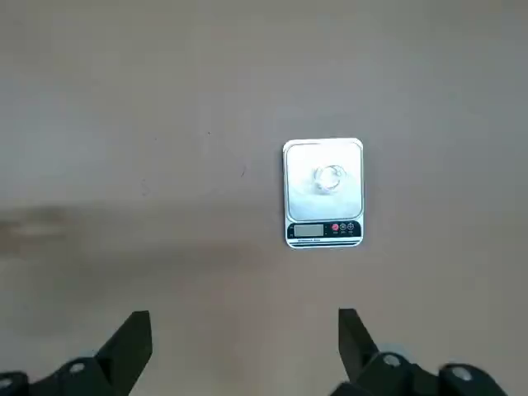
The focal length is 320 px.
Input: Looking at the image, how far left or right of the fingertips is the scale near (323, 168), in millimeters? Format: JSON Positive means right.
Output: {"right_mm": 113}
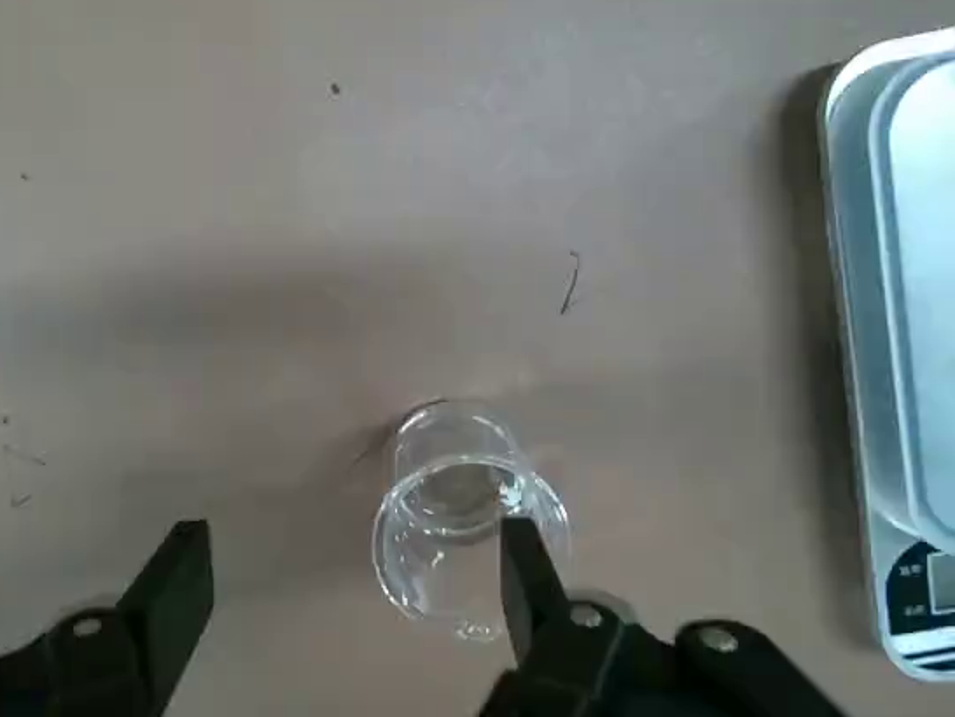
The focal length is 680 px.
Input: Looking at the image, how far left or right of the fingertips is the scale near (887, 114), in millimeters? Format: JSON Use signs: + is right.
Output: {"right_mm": 141}
